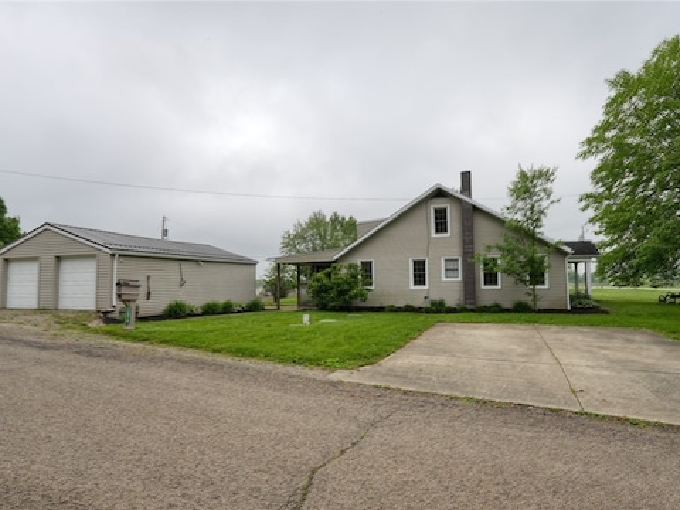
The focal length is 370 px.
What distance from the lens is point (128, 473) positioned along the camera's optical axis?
2892mm

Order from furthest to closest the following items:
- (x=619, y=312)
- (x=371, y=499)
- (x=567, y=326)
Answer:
(x=619, y=312) → (x=567, y=326) → (x=371, y=499)

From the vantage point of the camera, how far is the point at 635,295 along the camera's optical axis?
35.3 m

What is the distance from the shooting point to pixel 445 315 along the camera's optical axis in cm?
1538

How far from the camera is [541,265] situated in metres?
15.1

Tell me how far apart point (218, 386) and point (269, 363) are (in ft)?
5.36

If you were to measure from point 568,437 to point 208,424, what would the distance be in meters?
3.75

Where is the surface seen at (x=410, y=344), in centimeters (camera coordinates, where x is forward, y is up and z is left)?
(889, -218, -170)

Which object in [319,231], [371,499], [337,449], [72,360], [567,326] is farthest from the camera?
[319,231]

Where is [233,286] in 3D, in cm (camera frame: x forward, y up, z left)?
(2143, -186, 618)

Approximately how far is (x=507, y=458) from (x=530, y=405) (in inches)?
71.9

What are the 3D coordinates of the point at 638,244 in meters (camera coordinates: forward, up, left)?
(18.45, 0.53, -15.13)

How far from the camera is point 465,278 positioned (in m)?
17.0

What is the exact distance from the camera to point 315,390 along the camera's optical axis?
17.3 ft

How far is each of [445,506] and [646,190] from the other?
23145mm

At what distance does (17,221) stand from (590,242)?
162 ft

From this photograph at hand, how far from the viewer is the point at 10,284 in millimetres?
16860

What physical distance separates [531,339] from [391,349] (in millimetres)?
4070

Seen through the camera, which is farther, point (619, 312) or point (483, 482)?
point (619, 312)

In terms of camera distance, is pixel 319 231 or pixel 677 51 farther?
pixel 319 231

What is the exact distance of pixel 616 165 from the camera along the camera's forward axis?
66.0 feet

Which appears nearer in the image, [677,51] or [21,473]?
[21,473]

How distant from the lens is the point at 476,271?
56.0 ft
